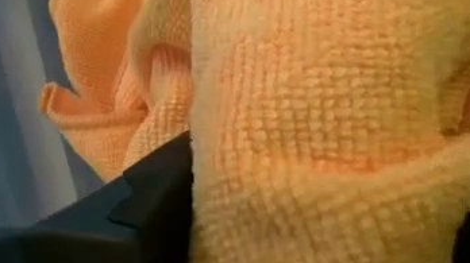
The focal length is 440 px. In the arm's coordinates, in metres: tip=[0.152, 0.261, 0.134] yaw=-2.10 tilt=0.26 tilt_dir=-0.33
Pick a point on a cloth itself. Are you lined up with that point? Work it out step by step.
Cloth itself: pixel (332, 34)
Where the gripper would land: (317, 143)
Gap right in the picture ≈ 0.001 m
Gap up in the picture ≈ 0.027 m
Picture right, in the arm's axes = (cos(yaw), sin(yaw)) = (cos(-2.10), sin(-2.10)) = (-0.505, -0.863)
Picture up, in the arm's axes = (-sin(yaw), cos(yaw)) = (0.863, -0.505)
Move = gap right · picture right + gap up · picture up = 0.001 · (-0.505, -0.863) + 0.027 · (0.863, -0.505) = (0.023, -0.014) m
Target = tip + move = (0.152, 0.261) + (0.023, -0.014) = (0.175, 0.247) m
Distance to move = √(0.023² + (-0.014)²) = 0.027 m
Lined up (within 0.02 m)? 0.027 ≥ 0.02, so no
